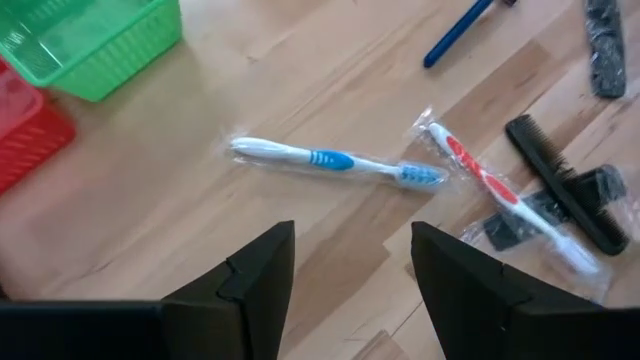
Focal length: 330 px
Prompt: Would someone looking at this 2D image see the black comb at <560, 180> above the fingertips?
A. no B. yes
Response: B

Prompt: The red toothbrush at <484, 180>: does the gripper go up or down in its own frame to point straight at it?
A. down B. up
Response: A

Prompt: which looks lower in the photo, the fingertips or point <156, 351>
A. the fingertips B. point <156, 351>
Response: B

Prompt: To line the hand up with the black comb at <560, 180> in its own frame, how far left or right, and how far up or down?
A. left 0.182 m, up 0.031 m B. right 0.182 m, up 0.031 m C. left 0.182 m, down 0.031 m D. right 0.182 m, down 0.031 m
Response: D

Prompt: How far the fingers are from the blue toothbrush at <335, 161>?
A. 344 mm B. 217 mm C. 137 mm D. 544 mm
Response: C

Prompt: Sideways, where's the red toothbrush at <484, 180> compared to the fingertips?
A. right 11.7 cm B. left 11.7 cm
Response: A

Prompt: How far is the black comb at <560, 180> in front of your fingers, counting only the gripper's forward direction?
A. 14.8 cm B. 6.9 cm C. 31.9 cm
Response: A

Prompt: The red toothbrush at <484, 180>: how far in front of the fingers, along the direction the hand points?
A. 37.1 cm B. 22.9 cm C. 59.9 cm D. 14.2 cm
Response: D

